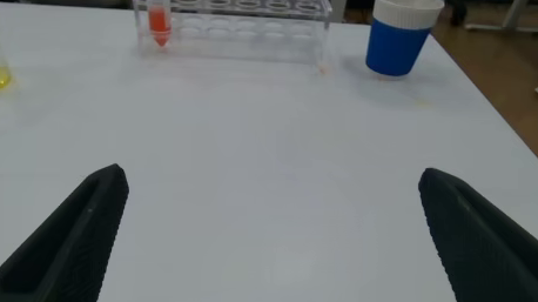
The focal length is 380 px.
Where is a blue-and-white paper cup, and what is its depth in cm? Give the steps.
Position in the image: (408, 8)
Edge pixels: (371, 28), (426, 36)
Apparent span = √((426 - 371)² + (36 - 28)²) = 56 px
Actual span ≈ 6.3 cm
Distance from the camera = focal length · actual span / apparent span = 380 · 6.3 / 56 = 42.8 cm
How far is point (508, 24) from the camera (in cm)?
266.2
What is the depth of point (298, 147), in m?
0.379
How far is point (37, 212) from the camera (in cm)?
30.1
